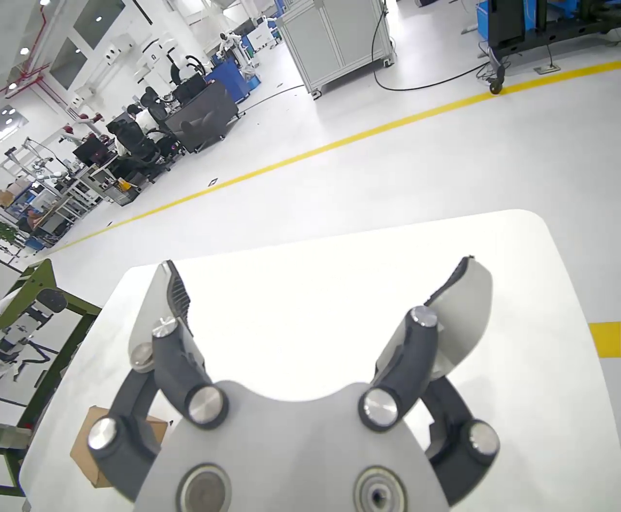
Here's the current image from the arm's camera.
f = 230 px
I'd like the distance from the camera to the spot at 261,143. The depth is 105.1 in.
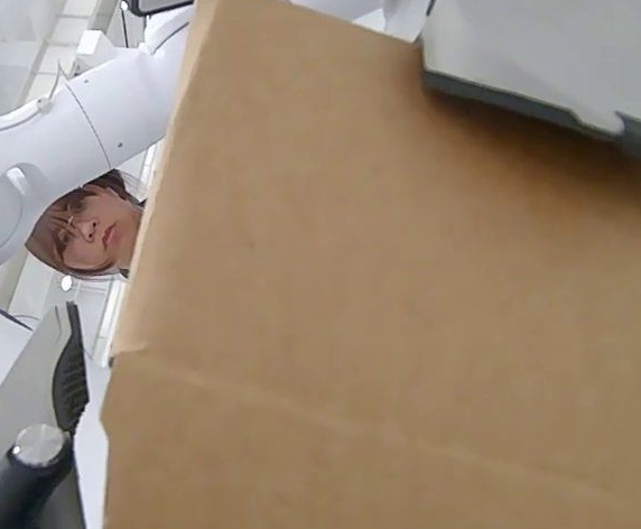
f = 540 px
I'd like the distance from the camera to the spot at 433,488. The depth is 2.6 in.
